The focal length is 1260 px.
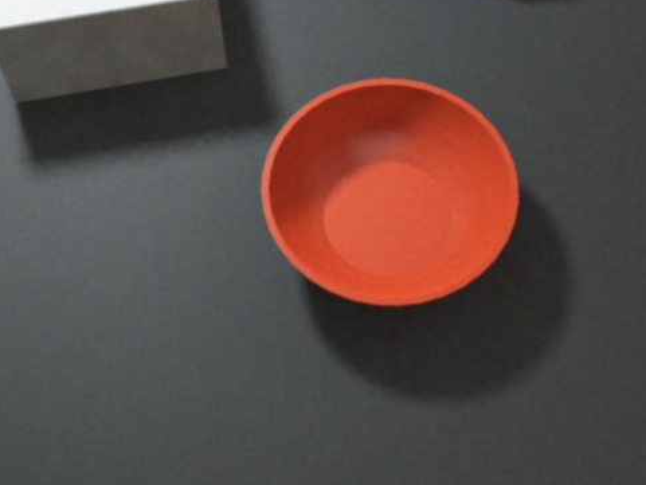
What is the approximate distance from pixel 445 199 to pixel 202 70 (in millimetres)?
131

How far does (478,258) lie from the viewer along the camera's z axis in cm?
52.5

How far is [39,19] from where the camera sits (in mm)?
538

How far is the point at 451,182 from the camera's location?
0.559m

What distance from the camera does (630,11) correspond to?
0.607m

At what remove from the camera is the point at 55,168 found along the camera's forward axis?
572 mm

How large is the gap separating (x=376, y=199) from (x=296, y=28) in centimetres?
10.2

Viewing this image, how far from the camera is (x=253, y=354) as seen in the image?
1.745ft

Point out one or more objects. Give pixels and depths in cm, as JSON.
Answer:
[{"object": "bowl", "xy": [390, 191], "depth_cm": 56.0}]

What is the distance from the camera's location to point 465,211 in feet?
1.810

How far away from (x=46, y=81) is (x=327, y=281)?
16.7 cm

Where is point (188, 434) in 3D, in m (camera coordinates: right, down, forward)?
(-0.055, 0.078, 0.517)

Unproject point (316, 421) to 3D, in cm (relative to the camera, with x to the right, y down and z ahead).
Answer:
(-0.3, 7.3, 51.9)

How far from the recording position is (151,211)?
562mm
